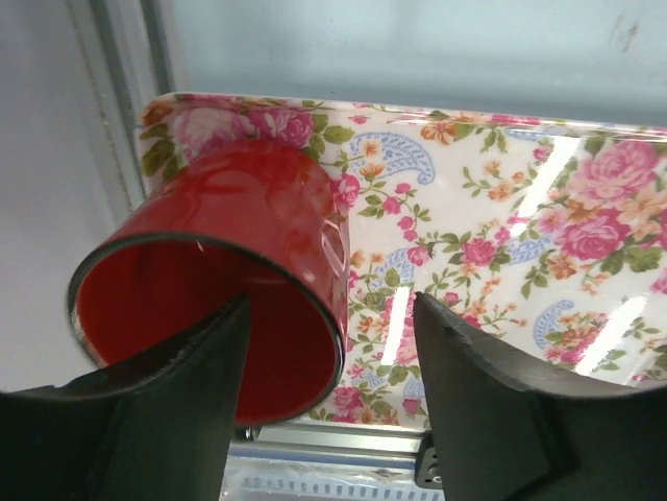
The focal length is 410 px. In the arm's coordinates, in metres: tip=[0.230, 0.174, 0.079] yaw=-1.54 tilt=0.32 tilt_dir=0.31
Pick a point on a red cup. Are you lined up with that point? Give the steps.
Red cup: at (248, 221)
Where the gripper would land: (331, 302)
Offset right in the image ≈ -0.022 m
Offset up in the image ≈ 0.042 m
Image right, in the arm's axes = (cos(yaw), sin(yaw)) = (cos(-1.54), sin(-1.54)) = (0.031, -1.000)
Image up, in the arm's axes = (-sin(yaw), cos(yaw)) = (1.000, 0.031)
Move = offset right × image right + offset up × image up = -0.022 × (0.031, -1.000) + 0.042 × (1.000, 0.031) = (0.041, 0.023) m
New position = tip + move = (0.230, 0.174) + (0.041, 0.023) = (0.271, 0.197) m
Length of the move = √(0.041² + 0.023²) = 0.047 m
Lined up (within 0.02 m)? 0.047 ≥ 0.02, so no
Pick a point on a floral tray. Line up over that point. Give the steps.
Floral tray: at (524, 219)
Where the gripper would land: (331, 302)
Offset right in the image ≈ 0.085 m
Offset up in the image ≈ 0.004 m
Image right, in the arm's axes = (cos(yaw), sin(yaw)) = (cos(-1.54), sin(-1.54)) = (0.031, -1.000)
Image up, in the arm's axes = (-sin(yaw), cos(yaw)) = (1.000, 0.031)
Move = offset right × image right + offset up × image up = 0.085 × (0.031, -1.000) + 0.004 × (1.000, 0.031) = (0.007, -0.085) m
New position = tip + move = (0.230, 0.174) + (0.007, -0.085) = (0.237, 0.089) m
Length of the move = √(0.007² + (-0.085)²) = 0.085 m
Lined up before moving (within 0.02 m)? 0.085 ≥ 0.02, so no
